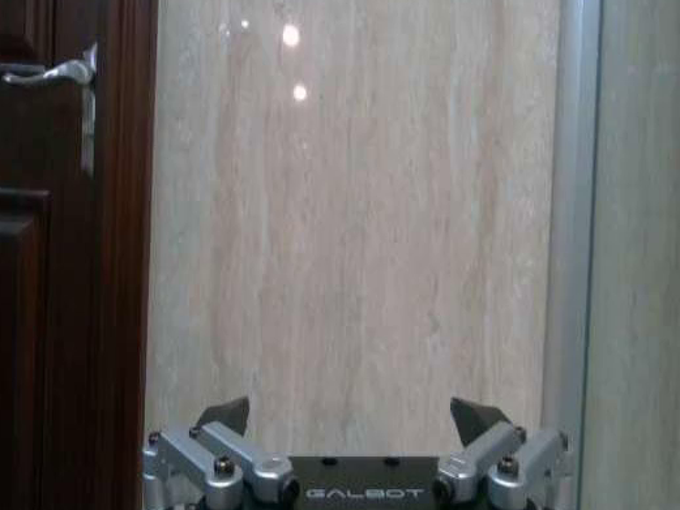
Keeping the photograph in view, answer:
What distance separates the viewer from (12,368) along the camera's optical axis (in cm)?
61.0

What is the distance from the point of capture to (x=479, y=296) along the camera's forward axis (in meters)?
0.546

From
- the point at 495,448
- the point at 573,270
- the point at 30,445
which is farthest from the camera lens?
the point at 30,445

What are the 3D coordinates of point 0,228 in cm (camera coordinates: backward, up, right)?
(-61.1, 2.9, -50.6)

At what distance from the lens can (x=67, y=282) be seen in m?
0.613

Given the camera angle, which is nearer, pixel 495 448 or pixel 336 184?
pixel 495 448

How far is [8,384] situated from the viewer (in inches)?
24.01

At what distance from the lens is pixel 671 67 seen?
0.562 meters

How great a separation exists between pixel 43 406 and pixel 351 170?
1.733 ft

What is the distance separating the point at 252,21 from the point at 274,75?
58 mm

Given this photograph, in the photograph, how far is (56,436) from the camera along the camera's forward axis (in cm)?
61.2

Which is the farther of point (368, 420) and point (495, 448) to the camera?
point (368, 420)

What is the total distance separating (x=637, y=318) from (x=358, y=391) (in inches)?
14.69

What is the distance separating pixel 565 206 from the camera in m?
0.531

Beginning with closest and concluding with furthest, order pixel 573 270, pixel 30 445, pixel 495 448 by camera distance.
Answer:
pixel 495 448
pixel 573 270
pixel 30 445

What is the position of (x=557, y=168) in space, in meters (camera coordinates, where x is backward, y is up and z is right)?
(-0.546, 0.083, 0.279)

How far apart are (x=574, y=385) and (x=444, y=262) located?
189mm

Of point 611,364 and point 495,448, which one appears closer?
point 495,448

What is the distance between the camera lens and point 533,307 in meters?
0.549

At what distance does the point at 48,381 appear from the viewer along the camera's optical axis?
0.612 m

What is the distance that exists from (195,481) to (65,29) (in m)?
0.681

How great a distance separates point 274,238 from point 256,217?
0.030 meters

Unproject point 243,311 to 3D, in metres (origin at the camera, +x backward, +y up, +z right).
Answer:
(-0.530, -0.053, -0.122)
